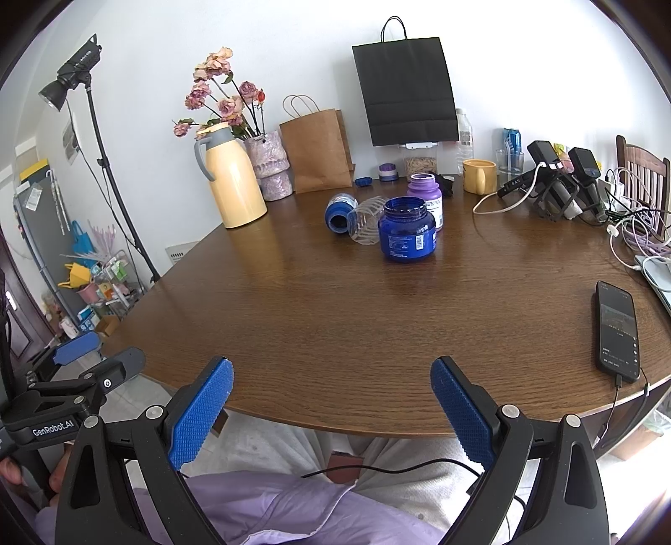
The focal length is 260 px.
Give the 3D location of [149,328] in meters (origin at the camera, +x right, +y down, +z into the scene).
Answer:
(-0.340, 0.082, 0.387)

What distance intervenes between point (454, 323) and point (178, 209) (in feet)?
4.312

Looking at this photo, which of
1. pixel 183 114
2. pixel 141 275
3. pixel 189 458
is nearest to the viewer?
pixel 189 458

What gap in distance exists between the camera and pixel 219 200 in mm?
657

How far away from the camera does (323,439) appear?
0.401m

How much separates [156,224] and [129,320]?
1.048m

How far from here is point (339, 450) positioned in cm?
39.9

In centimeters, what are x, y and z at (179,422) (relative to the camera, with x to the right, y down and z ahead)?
(-4.8, 4.3, 6.2)

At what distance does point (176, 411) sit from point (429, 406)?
0.197 m

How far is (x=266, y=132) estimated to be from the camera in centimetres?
78.1

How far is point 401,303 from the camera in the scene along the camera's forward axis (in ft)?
1.010

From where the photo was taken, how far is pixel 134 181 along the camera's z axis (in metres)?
1.046

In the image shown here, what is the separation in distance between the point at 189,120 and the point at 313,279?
77.8 centimetres

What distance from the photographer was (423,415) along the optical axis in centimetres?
18.9

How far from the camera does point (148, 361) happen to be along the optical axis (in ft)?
1.030

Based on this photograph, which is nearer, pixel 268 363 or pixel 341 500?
pixel 341 500

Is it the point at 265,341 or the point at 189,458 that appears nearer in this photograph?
the point at 189,458
